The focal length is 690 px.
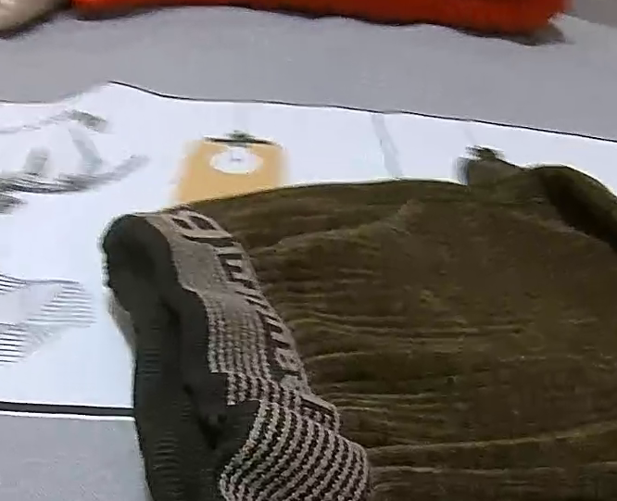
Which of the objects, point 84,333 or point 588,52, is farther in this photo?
point 588,52

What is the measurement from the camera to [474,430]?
21.9 centimetres

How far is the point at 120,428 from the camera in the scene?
0.231 m

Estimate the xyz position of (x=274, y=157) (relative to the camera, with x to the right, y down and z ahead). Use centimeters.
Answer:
(-2.0, -5.8, 42.5)

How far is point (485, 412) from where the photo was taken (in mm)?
227

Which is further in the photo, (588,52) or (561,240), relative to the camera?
(588,52)

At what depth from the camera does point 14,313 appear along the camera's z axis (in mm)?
282

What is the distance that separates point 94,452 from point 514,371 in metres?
0.154

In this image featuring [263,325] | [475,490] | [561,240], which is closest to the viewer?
[475,490]

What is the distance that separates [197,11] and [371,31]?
19.3 centimetres

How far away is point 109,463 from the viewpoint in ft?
0.714

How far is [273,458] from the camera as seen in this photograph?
0.549ft

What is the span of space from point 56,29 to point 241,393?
25.43 inches

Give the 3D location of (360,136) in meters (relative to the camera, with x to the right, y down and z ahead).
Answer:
(0.036, -0.078, 0.466)

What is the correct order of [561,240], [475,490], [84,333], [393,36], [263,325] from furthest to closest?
[393,36] → [561,240] → [84,333] → [263,325] → [475,490]

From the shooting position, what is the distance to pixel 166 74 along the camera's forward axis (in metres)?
0.561

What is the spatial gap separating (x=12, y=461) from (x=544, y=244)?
0.825 ft

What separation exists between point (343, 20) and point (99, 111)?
372 mm

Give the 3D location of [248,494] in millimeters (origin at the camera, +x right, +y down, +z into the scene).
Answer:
(-14, 57, 155)

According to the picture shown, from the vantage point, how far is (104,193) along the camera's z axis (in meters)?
0.375

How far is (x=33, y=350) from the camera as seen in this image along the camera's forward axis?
0.864 feet

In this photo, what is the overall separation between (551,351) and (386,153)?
217 millimetres

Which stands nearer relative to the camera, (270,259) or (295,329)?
(295,329)
